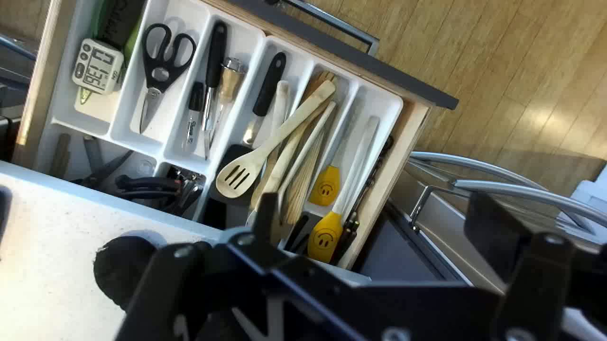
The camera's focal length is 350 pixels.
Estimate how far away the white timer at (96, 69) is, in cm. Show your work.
True size ≈ 8.3 cm
Edges: (90, 90), (105, 43)
Apparent size = sqrt((105 - 90)^2 + (90 - 43)^2) = 49 px
Distance = focal length * true size / apparent size = 350 * 8.3 / 49 = 59.3 cm
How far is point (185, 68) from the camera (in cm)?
62.0
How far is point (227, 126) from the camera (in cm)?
63.2
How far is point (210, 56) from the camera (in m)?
0.61
